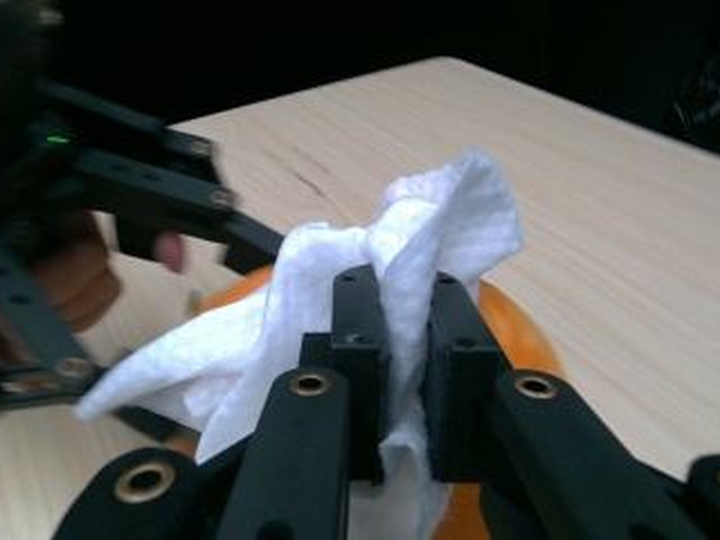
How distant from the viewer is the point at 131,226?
0.179 m

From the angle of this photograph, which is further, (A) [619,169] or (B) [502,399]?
(A) [619,169]

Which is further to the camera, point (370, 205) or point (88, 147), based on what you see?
point (370, 205)

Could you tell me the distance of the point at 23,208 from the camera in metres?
0.146

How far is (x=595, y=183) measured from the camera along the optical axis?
1.378ft

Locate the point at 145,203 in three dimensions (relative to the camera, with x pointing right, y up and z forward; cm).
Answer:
(-7.1, 2.2, 15.8)

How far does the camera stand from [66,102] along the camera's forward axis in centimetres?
15.9

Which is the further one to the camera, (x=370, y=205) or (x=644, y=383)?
(x=370, y=205)

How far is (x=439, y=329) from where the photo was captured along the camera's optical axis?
7.9 centimetres

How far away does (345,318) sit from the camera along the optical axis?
79 mm

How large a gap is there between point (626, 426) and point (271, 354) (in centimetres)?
21.7

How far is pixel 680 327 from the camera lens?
295mm

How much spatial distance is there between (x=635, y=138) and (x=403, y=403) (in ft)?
1.660

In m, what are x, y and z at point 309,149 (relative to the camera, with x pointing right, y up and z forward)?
(-0.048, 0.114, 0.463)

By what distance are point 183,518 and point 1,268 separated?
11.7 cm

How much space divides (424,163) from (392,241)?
0.365m

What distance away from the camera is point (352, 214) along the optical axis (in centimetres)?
38.1

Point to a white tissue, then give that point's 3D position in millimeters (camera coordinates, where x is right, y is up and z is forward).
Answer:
(408,237), at (9, 6, 95)
